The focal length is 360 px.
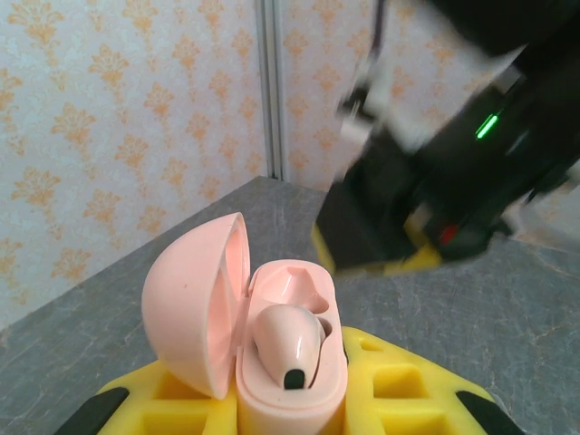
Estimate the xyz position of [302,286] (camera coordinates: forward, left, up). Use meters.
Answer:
(0.091, -0.004, -0.017)

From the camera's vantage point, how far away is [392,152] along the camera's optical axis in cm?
18.2

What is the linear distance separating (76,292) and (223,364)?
545 millimetres

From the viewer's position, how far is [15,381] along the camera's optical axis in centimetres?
39.4

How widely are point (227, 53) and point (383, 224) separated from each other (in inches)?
23.25

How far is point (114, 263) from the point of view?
0.573m

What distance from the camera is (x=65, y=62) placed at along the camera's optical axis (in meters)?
0.446

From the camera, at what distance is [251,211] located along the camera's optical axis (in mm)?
699

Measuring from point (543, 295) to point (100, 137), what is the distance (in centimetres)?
64.9

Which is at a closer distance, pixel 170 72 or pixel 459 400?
pixel 459 400

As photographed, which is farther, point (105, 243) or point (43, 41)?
point (105, 243)

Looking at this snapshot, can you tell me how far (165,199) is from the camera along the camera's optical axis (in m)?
0.632

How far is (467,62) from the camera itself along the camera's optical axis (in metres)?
0.562

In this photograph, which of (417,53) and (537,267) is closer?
(537,267)

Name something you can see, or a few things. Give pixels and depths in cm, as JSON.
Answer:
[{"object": "seated earbud", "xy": [287, 340], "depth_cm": 6.0}, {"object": "open pink case", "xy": [273, 363], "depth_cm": 6.0}]

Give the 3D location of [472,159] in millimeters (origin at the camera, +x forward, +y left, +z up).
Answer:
(172, -91, 28)

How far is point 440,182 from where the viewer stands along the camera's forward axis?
18.2cm

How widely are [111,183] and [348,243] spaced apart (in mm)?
456
